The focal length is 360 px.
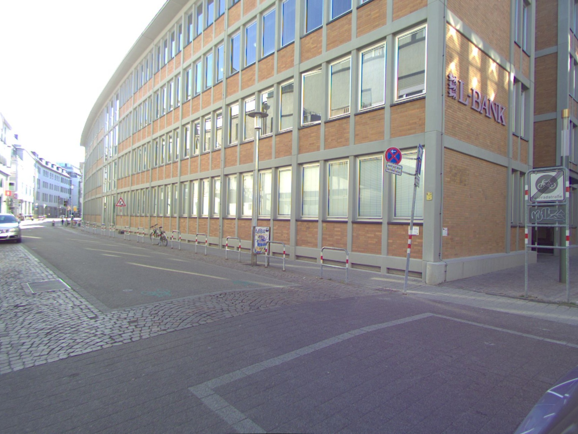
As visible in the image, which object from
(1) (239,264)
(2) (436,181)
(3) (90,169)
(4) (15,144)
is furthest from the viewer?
(4) (15,144)

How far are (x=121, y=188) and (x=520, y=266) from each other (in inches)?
1160

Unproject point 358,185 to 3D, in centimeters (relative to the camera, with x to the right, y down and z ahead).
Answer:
(215, -93, 1124)

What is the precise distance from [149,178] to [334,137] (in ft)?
56.4

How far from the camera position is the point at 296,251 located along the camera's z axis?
12990mm

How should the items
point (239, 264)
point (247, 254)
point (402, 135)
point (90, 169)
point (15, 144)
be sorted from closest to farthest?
point (402, 135), point (239, 264), point (247, 254), point (90, 169), point (15, 144)

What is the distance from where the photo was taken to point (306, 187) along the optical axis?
42.3 ft

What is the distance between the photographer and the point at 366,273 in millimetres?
10154

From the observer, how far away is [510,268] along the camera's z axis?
39.4 feet

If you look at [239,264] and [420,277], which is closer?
[420,277]

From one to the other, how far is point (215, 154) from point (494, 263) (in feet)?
40.8

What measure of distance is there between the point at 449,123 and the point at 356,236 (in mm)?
3961

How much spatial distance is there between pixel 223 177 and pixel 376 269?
9023mm

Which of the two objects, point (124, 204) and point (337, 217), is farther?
point (124, 204)

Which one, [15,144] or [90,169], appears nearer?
[90,169]

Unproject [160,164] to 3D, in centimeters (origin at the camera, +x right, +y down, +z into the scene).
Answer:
(-867, -341, 2367)

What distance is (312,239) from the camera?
12.5 metres

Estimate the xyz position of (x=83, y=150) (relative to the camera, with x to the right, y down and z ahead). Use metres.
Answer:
(-37.62, -11.69, 63.74)

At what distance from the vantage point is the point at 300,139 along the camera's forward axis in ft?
42.6

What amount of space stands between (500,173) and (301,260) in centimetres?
720

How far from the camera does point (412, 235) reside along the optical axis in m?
7.93

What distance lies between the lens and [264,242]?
1178 cm

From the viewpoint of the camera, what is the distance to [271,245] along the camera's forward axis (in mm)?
14056
